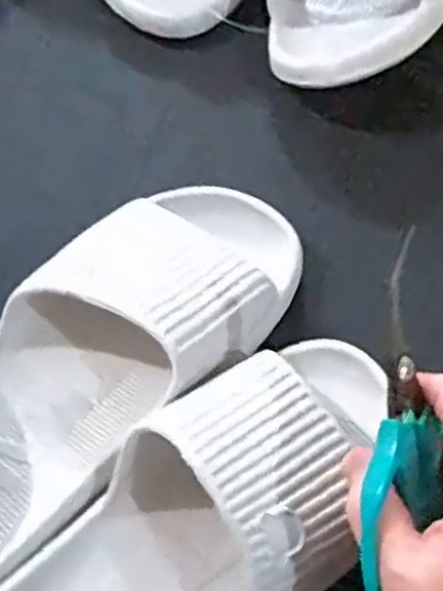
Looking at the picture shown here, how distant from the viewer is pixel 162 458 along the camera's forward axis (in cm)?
34.7

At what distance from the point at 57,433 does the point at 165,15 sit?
27.5cm

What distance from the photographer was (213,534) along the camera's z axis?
0.337 m

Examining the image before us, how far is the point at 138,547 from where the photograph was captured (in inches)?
13.29

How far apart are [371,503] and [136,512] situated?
0.392 ft

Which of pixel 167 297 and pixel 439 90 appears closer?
pixel 167 297

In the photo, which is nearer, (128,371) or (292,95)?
(128,371)

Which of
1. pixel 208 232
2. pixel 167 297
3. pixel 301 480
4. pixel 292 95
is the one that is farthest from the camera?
pixel 292 95

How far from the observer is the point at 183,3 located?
19.71 inches

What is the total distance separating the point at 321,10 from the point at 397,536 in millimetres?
339

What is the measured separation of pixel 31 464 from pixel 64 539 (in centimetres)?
4.0

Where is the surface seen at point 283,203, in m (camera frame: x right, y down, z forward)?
(0.039, -0.054, 0.484)

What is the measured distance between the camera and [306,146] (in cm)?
49.1

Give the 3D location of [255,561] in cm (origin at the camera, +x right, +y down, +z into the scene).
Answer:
(1.4, 10.9, 29.6)

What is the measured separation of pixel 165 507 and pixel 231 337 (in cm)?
8.7

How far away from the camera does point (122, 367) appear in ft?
1.268

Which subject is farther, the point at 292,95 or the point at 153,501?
the point at 292,95

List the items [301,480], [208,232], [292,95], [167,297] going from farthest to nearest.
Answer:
1. [292,95]
2. [208,232]
3. [167,297]
4. [301,480]

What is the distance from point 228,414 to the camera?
32.5 cm

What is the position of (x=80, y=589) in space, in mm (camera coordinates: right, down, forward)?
(-64, 133, 329)

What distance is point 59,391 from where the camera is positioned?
373 mm

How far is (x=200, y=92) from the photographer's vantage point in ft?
1.604

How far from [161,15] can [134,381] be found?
242 mm
